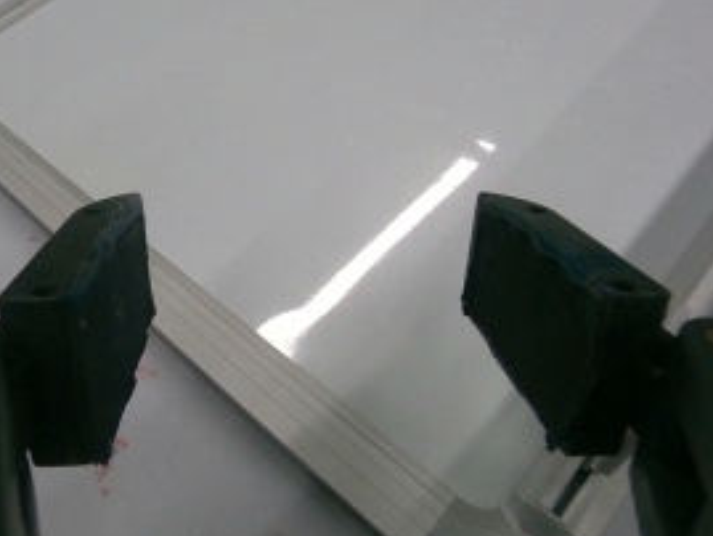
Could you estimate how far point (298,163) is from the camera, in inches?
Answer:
Around 7.4 inches
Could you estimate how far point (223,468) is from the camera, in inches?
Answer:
Around 5.4 inches
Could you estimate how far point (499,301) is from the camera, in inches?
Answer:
Around 4.0 inches
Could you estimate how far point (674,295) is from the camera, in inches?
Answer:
Around 6.0 inches
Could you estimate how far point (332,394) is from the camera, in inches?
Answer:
Around 5.4 inches
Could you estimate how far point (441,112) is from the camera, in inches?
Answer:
Around 7.8 inches
